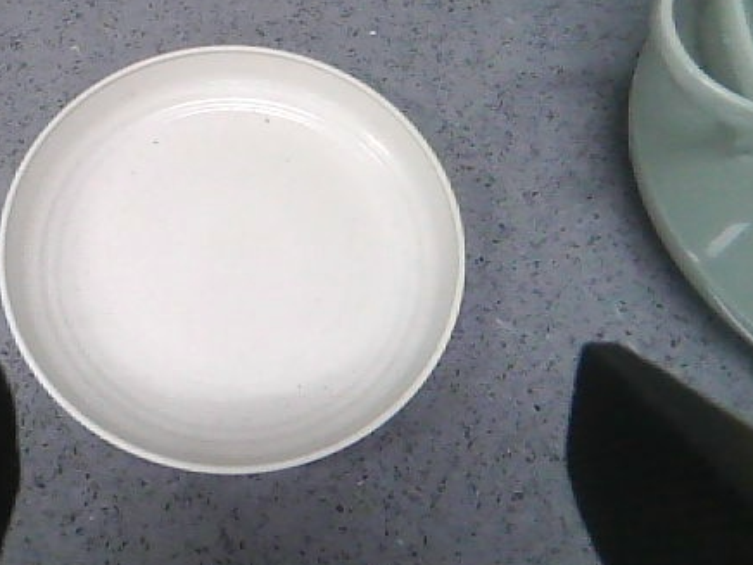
**Does the white plate at (232, 258) lie left or right of the jaws?**
Left

